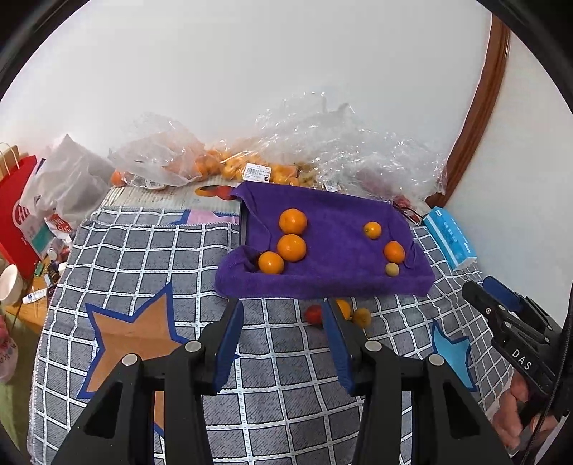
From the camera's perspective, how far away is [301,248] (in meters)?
0.306

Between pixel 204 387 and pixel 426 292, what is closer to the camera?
pixel 204 387

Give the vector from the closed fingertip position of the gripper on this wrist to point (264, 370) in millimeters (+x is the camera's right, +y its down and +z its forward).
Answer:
(-20, 94, 79)

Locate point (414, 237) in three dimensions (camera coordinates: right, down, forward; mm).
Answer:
(304, -27, 448)

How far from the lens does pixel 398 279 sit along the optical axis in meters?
0.299

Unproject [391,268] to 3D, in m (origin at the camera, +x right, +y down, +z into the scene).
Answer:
(0.178, 0.032, 0.334)

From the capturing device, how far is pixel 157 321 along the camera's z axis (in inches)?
8.36

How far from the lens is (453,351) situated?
10.12 inches

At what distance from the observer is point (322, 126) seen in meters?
0.421

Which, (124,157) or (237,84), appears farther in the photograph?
(237,84)

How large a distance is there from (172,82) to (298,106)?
10.87 inches

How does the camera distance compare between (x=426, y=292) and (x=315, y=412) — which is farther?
(x=426, y=292)

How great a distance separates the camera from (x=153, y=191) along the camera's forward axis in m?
0.366

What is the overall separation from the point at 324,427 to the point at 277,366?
0.087 meters

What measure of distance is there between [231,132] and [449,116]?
65.0 cm

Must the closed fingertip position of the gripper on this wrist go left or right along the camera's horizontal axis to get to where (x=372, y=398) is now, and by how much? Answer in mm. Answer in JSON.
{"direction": "right", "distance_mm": 27}

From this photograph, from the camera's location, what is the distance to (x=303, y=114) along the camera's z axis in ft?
1.236

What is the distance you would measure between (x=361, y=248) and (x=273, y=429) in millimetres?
312

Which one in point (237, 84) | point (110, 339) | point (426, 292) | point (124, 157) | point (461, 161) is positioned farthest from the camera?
point (461, 161)

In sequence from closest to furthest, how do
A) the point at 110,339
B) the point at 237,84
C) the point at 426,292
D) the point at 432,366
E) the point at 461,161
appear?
the point at 432,366 < the point at 110,339 < the point at 426,292 < the point at 237,84 < the point at 461,161

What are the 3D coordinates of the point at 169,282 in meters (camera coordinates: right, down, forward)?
(-0.145, 0.042, 0.254)

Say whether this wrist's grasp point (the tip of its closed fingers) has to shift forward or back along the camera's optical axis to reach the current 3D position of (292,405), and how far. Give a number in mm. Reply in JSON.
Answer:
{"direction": "forward", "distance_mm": 54}

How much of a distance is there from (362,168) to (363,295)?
264mm

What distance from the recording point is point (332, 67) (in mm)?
354

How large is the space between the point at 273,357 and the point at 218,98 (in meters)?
0.486

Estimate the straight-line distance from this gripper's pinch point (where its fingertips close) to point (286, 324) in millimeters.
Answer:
139

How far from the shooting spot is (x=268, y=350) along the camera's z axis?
226 millimetres
